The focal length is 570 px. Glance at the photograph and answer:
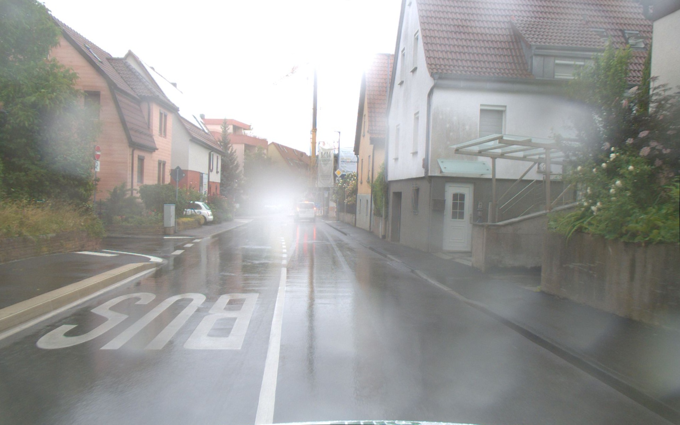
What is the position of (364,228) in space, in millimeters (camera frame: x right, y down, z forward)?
(1155, 1107, 34072)

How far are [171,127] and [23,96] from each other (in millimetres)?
21092

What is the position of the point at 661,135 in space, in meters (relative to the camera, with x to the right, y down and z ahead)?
(4.63, -1.03, 8.38)

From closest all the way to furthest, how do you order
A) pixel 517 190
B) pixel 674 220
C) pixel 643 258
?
pixel 674 220
pixel 643 258
pixel 517 190

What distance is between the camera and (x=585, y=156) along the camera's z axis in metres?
9.14

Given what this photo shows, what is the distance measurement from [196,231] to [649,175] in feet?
82.8

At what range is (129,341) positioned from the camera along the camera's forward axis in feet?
21.1

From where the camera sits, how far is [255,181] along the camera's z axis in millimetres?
74506

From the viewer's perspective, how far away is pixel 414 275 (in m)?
13.0

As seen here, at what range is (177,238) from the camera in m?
24.7

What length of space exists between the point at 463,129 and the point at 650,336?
40.2 ft

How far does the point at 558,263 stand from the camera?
9.30 metres

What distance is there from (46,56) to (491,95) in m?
12.7

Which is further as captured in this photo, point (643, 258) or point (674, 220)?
point (643, 258)

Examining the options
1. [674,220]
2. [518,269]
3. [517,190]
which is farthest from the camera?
[517,190]

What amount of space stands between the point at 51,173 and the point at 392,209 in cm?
1421

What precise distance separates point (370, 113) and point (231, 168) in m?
44.1

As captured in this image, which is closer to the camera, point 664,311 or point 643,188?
point 664,311

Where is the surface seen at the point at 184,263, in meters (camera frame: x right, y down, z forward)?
(-7.99, 2.58, 28.44)

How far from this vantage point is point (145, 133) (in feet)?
101

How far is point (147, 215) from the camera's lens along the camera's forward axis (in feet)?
102

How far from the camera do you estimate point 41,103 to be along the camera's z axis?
581 inches
